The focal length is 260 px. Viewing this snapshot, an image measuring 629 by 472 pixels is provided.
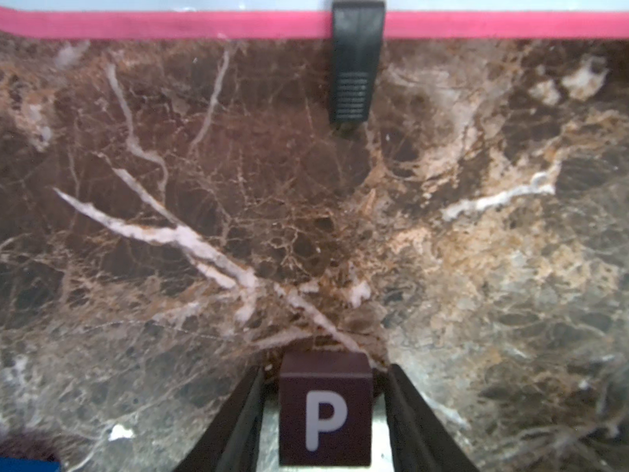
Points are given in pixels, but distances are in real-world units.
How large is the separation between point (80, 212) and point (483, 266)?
0.149 metres

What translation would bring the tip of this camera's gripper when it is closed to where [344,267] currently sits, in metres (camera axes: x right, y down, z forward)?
(0.007, -0.037, 0.001)

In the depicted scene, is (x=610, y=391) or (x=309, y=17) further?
(x=610, y=391)

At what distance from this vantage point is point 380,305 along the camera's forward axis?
3.86 inches

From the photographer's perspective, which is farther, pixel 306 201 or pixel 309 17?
pixel 306 201

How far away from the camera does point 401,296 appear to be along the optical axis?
0.098 m

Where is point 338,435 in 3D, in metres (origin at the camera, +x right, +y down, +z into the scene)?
(0.008, 0.059, 0.085)

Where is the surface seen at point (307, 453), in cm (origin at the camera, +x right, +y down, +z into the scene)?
(-0.2, 6.4, 8.6)

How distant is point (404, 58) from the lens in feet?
0.307

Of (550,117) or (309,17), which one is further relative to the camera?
(550,117)

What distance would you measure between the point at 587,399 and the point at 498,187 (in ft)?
0.270

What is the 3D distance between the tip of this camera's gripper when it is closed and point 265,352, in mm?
23

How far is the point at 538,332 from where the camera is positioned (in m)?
0.097

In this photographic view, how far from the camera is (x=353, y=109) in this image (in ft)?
0.269

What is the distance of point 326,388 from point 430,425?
31mm

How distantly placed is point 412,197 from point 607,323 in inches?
3.39

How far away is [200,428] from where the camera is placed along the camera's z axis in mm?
102

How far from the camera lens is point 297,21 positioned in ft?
0.225

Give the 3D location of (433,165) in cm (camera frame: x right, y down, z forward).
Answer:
(4.3, -2.4, 9.5)

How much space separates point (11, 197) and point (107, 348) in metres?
0.062

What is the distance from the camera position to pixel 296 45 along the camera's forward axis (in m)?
0.094

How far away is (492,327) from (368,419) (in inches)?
2.19

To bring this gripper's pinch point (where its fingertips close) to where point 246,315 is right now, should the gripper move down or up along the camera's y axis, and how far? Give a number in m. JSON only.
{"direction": "up", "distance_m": 0.021}

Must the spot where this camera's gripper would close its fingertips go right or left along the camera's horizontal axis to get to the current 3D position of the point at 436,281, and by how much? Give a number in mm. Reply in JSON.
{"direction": "right", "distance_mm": 42}

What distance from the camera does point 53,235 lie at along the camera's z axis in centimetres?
10.0
